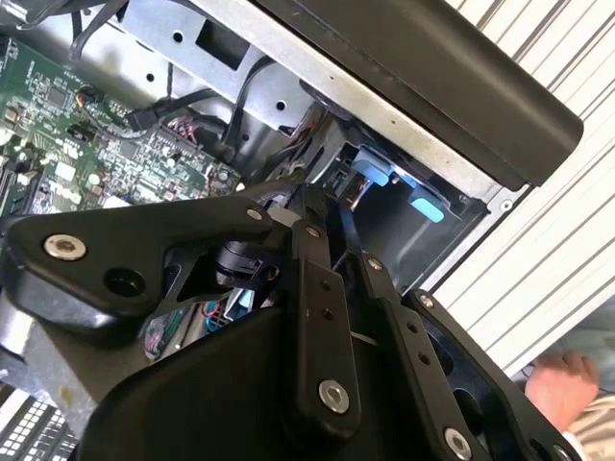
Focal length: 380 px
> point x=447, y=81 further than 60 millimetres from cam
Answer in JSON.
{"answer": true}
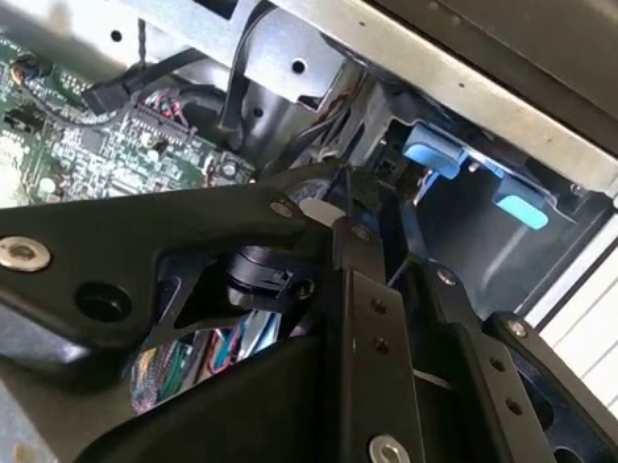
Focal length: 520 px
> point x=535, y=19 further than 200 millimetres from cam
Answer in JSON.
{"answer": false}
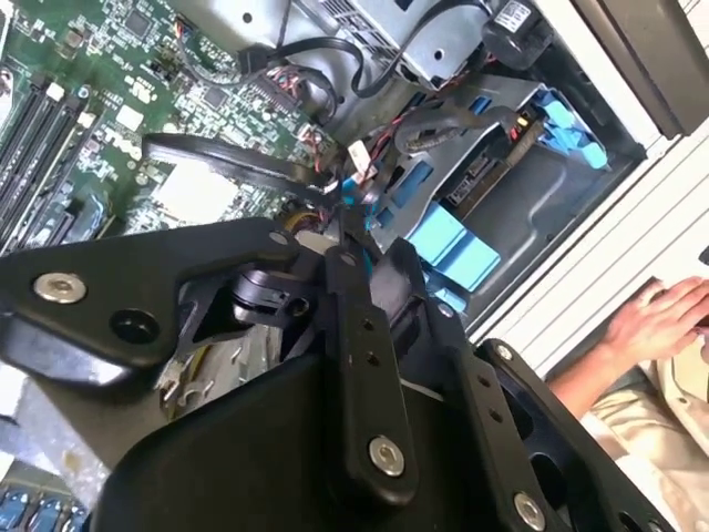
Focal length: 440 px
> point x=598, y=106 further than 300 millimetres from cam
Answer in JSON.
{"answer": false}
